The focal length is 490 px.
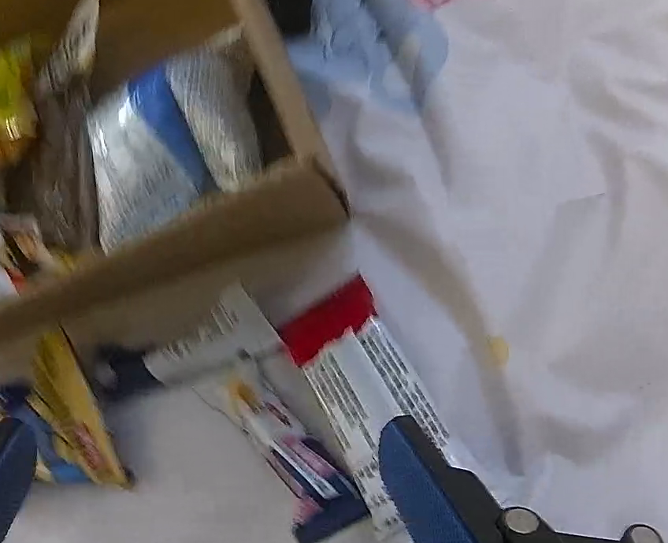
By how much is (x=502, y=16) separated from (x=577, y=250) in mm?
109

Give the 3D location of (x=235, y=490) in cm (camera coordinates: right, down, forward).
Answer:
(-3.5, 8.6, 17.4)

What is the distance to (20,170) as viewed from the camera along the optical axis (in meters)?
0.216

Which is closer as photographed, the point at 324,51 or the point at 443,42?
the point at 443,42

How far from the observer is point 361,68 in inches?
8.35

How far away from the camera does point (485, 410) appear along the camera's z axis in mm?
158

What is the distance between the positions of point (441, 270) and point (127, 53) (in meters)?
0.197

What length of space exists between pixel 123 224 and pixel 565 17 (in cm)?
21.2

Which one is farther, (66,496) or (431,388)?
(66,496)

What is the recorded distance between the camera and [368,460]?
0.477 feet

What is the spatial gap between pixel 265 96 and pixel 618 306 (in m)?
0.167

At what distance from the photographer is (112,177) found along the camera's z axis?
0.162m

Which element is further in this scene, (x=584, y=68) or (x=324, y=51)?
(x=324, y=51)

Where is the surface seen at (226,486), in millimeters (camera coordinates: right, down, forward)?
(-39, 85, 175)

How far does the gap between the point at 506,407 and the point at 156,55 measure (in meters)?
0.230

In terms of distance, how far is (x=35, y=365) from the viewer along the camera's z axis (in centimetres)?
18.2

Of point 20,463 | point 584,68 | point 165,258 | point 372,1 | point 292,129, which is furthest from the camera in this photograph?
point 372,1

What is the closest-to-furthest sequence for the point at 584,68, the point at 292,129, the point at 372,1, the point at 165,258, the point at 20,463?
the point at 20,463 → the point at 292,129 → the point at 165,258 → the point at 584,68 → the point at 372,1

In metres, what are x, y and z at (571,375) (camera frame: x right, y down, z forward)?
(0.085, 0.034, 0.153)

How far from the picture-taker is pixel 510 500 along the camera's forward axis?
14.7 cm

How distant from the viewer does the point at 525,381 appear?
15.6 cm

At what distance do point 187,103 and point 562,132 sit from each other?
145mm

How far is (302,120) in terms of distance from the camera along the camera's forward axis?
0.376 ft
